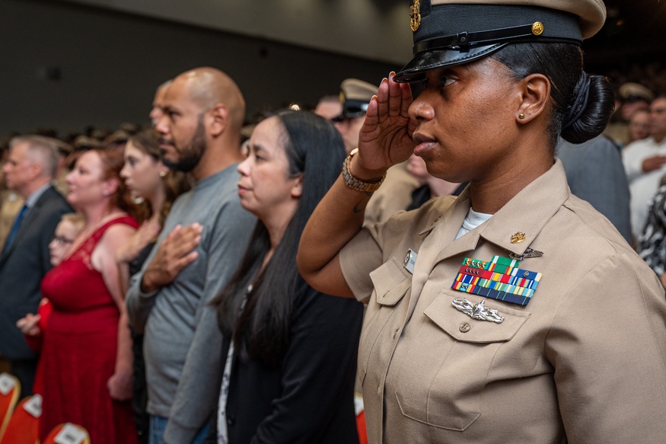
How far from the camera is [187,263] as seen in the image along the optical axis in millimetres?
2197

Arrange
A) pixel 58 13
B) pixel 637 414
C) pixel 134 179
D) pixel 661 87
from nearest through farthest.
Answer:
pixel 637 414, pixel 134 179, pixel 661 87, pixel 58 13

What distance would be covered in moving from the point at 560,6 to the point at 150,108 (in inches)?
416

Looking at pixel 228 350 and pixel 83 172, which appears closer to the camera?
pixel 228 350

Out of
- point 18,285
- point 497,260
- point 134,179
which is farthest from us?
point 18,285

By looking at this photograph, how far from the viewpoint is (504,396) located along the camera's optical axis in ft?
3.01

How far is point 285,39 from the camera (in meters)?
11.1

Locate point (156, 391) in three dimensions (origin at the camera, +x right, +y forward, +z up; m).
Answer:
(-0.60, 2.26, -0.58)

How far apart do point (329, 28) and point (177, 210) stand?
980 cm

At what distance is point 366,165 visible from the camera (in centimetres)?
124

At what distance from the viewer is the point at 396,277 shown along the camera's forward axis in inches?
45.8

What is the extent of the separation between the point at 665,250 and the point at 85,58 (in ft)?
30.2

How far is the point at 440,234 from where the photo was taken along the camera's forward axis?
1.12 meters

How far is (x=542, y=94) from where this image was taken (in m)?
0.98

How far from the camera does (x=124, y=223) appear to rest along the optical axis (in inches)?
121

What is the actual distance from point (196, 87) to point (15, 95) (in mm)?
8296

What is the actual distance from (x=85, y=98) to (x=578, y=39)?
402 inches

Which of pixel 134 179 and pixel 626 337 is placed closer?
pixel 626 337

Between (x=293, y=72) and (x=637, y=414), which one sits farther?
(x=293, y=72)

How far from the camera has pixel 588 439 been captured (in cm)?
87

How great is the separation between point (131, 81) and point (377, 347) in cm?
1030

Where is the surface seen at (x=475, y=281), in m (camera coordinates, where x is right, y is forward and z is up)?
(0.21, 1.01, -0.09)

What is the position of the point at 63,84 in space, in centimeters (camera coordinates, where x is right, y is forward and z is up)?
(-404, 994, 206)
